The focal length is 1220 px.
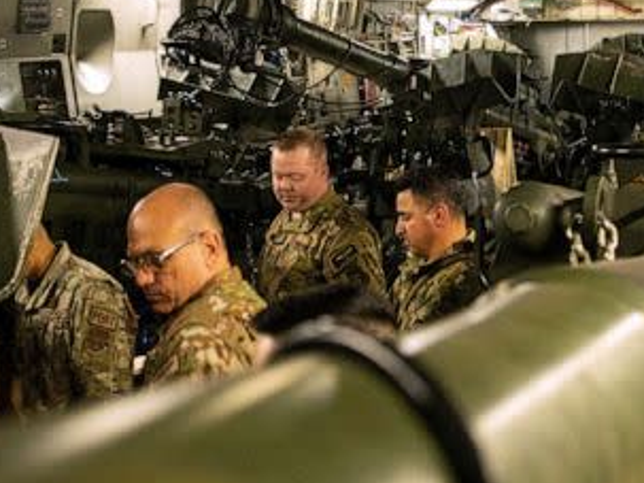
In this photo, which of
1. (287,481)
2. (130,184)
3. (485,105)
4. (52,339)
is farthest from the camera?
(485,105)

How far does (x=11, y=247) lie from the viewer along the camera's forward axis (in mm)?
3356

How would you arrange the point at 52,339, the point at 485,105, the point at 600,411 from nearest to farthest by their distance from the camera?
the point at 600,411, the point at 52,339, the point at 485,105

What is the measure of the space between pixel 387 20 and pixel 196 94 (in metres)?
9.85

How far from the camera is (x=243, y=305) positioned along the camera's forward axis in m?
3.78

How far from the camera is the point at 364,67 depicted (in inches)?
505

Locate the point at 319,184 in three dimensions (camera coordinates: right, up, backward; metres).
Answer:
(-0.01, 0.26, -5.56)

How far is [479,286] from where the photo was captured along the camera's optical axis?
4.51 m

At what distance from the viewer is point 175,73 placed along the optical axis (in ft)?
34.8

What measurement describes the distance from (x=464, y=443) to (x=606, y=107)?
11268 mm

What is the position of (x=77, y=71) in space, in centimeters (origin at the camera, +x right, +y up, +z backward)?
(-236, 165, -1195)

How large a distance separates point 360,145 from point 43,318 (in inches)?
252

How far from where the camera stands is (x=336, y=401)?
2.79 ft

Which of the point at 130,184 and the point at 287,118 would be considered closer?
the point at 130,184

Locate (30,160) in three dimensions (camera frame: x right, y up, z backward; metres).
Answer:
(-0.81, 0.23, -3.45)

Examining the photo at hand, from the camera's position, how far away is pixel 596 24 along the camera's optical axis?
22642 millimetres

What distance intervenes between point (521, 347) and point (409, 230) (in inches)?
148

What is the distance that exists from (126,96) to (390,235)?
170 inches

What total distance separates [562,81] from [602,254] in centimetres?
944

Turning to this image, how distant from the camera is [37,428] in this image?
0.77m

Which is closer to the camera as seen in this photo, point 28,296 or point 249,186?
point 28,296

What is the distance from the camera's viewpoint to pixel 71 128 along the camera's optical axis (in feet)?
23.5

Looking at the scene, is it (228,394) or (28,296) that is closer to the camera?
(228,394)
